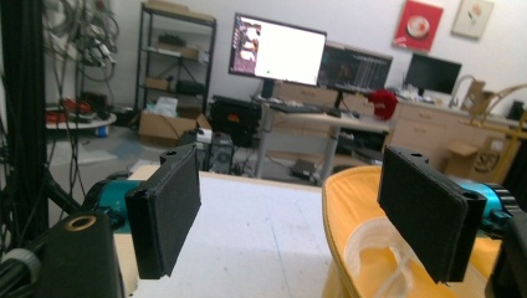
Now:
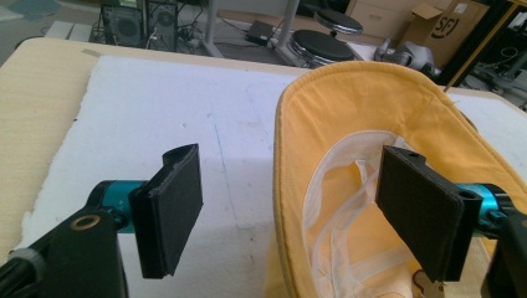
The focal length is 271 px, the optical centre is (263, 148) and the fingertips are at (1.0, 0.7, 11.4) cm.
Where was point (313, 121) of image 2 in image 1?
[348, 201]
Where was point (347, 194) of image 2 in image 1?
[385, 277]
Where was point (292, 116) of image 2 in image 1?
[332, 194]
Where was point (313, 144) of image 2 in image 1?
[349, 217]
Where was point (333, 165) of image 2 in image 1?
[369, 245]
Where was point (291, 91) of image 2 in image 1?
[331, 180]
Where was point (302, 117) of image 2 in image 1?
[339, 197]
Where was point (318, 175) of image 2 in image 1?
[355, 240]
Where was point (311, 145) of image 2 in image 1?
[347, 217]
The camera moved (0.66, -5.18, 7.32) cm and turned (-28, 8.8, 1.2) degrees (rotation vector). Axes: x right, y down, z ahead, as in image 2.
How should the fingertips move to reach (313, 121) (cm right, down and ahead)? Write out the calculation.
In image 1: (348, 201)
Lens distortion: small
Without the rotation = (348, 201) rotated by (28, -8.8, -1.2) degrees = (305, 64)
Disparity in y = 64 - 121 = -57 px
Pixels from centre = 64 - 148 = -84 px
Depth = (focal length * move down - pixels from centre * move ahead) / disparity = (271 * (-5.18) - (-84) * 7.32) / (-57) = (-1403.78 - (-614.88)) / (-57) = -788.9 / (-57) = 13.8 cm
Right of the camera = (x - centre x) * depth / focal length = (313 - 263) * 13.8 / 271 = 2.5 cm
Down from the camera = (y - centre y) * depth / focal length = (121 - 148) * 13.8 / 271 = -1.4 cm
From the fingertips = (right, down, depth) - fingertips = (2.5, -1.4, 13.8) - (1.0, 0.7, 11.4) = (1.5, -2.1, 2.4) cm
Would the fingertips close on that exact spot? no
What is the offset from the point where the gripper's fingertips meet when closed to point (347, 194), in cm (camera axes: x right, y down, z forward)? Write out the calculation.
In image 1: (385, 277)
Lens distortion: small
Without the rotation = (385, 277) rotated by (28, -8.8, -1.2) degrees = (330, 131)
Disparity in y = 131 - 194 = -63 px
Pixels from centre = 131 - 148 = -17 px
Depth = (focal length * move down - pixels from centre * move ahead) / disparity = (271 * (-5.18) - (-17) * 7.32) / (-63) = (-1403.78 - (-124.44)) / (-63) = -1279.34 / (-63) = 20.3 cm
Right of the camera = (x - centre x) * depth / focal length = (347 - 263) * 20.3 / 271 = 6.3 cm
Down from the camera = (y - centre y) * depth / focal length = (194 - 148) * 20.3 / 271 = 3.4 cm
From the fingertips = (right, down, depth) - fingertips = (6.3, 3.4, 20.3) - (1.0, 0.7, 11.4) = (5.3, 2.7, 8.9) cm
Would the fingertips close on that exact spot? no
